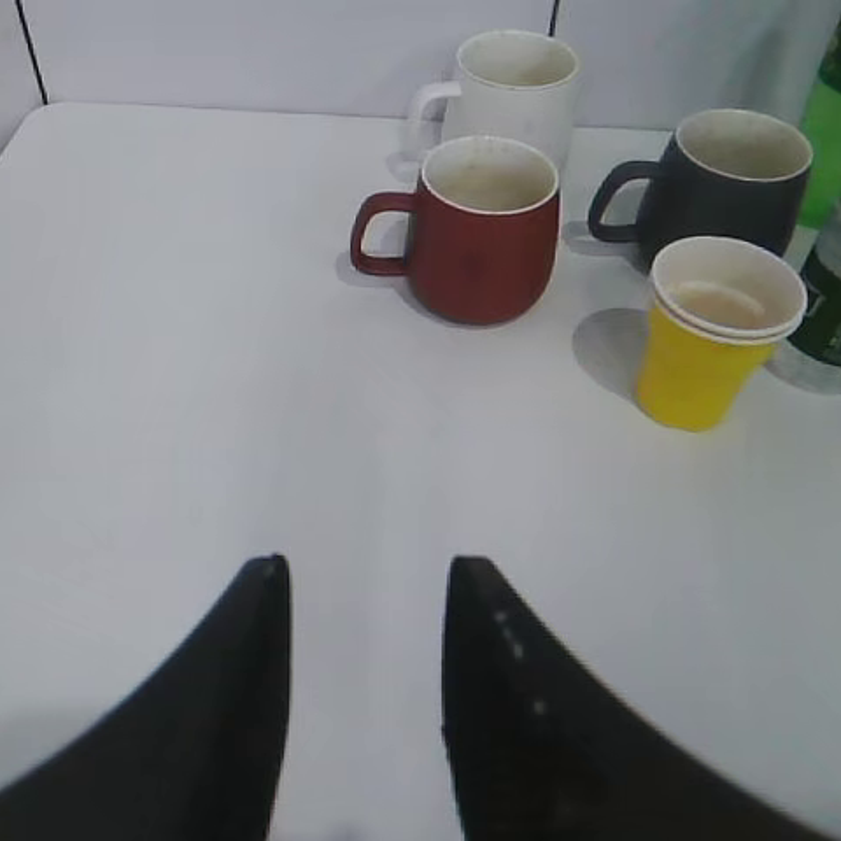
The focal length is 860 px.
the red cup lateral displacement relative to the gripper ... 0.081 meters to the right.
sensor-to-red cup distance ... 0.468 meters.
